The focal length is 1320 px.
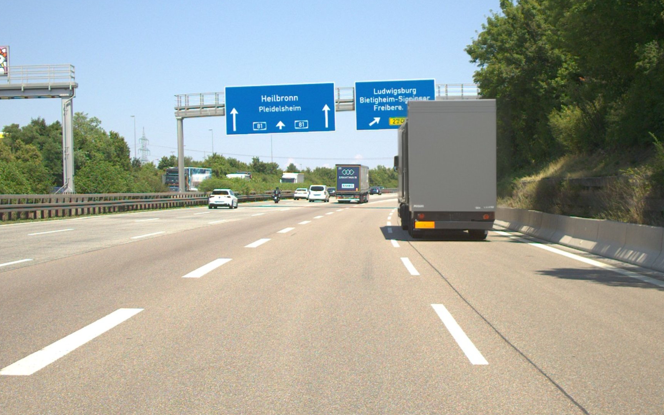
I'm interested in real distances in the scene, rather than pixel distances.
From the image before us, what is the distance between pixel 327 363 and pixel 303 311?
4.65 m

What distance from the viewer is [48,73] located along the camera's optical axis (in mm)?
73022

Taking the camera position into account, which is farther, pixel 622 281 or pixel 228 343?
pixel 622 281

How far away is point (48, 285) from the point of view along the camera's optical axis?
20.0 meters

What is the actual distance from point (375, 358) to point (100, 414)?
12.6 feet

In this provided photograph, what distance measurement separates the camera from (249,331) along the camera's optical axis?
14.3 metres

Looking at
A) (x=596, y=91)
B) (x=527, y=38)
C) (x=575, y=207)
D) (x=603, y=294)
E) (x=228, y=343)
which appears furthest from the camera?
(x=527, y=38)

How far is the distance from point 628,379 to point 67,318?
717 centimetres

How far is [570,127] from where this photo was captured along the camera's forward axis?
5532 cm

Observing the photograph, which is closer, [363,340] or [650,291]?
[363,340]

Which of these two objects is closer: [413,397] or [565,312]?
[413,397]

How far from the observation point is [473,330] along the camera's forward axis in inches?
576

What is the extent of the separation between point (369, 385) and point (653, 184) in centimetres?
2422

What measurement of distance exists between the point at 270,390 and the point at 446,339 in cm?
388

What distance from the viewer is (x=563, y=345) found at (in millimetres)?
13300

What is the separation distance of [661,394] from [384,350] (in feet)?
10.8

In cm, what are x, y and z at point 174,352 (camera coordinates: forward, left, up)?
(1240, 148, -136)

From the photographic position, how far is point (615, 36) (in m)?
37.8

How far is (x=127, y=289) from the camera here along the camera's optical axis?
19549 millimetres

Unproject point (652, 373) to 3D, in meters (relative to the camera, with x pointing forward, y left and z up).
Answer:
(11.31, -2.74, -1.41)

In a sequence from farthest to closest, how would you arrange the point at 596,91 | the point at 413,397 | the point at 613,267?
the point at 596,91 > the point at 613,267 > the point at 413,397

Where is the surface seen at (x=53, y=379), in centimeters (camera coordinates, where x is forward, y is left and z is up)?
(1058, 224, -138)

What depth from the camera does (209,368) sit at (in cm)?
1141
